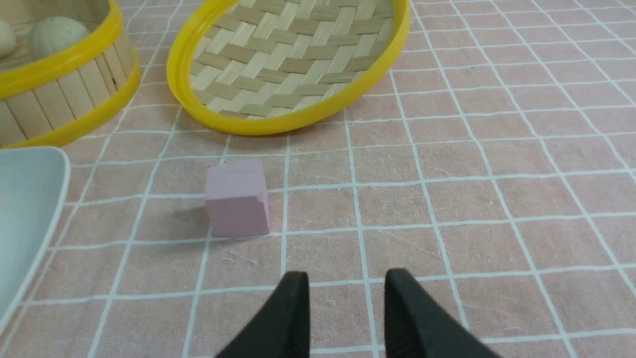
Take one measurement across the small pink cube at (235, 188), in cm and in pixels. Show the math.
Real size: about 4.7 cm
Endpoints: (232, 162), (241, 236)
Size in the image = sqrt((241 - 232)^2 + (236 - 162)^2) = 75 px
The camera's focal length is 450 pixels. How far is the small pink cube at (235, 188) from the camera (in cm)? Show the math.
Depth = focal length * real size / size in the image = 450 * 4.7 / 75 = 28.2 cm
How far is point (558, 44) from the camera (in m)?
0.451
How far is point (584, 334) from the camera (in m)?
0.228
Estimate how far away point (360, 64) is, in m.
0.367
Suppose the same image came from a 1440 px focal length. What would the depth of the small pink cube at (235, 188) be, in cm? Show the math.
Depth = focal length * real size / size in the image = 1440 * 4.7 / 75 = 90.2 cm
